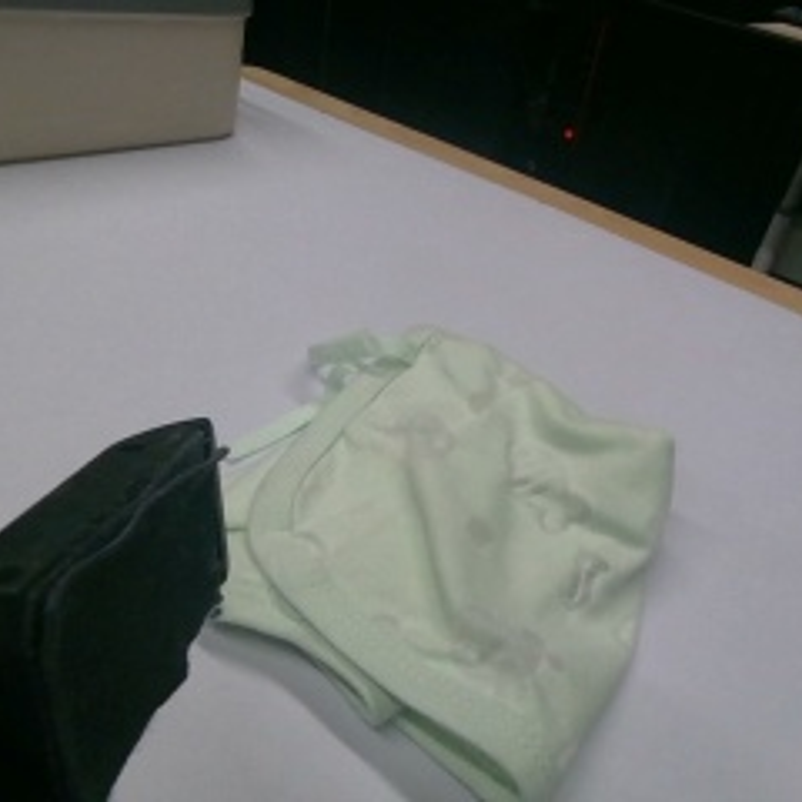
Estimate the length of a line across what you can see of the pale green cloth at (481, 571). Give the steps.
Physical span ≈ 13.5 cm
Edge pixels: (233, 449), (632, 645)
Span in pixels = √((632 - 233)² + (645 - 449)²) = 445 px
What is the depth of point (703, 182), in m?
1.70
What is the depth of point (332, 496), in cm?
20.3
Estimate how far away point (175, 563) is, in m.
0.08
